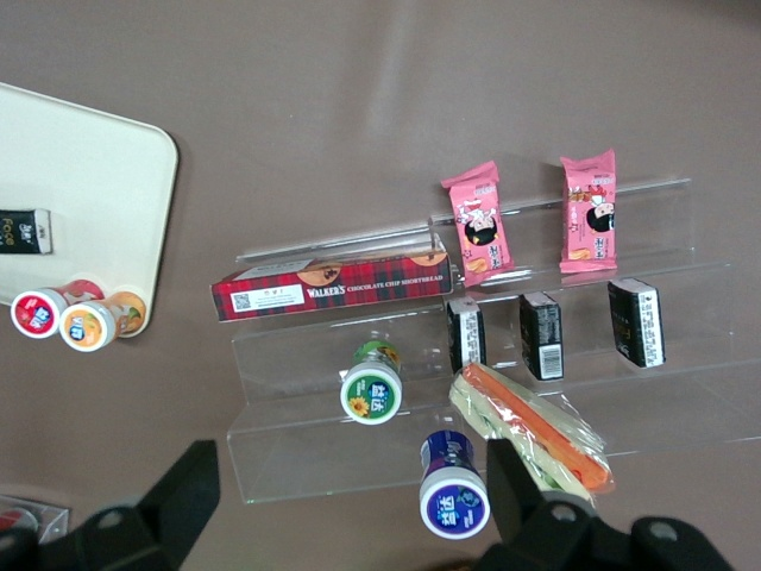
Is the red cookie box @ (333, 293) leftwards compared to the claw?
Yes.
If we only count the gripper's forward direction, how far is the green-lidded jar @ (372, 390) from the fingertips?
Roughly 24 cm.
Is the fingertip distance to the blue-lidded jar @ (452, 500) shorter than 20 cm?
No.
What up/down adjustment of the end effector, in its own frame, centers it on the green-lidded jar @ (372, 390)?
Down by 7 cm.
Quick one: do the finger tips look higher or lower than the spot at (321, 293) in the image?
Lower.
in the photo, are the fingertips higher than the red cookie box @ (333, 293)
No.
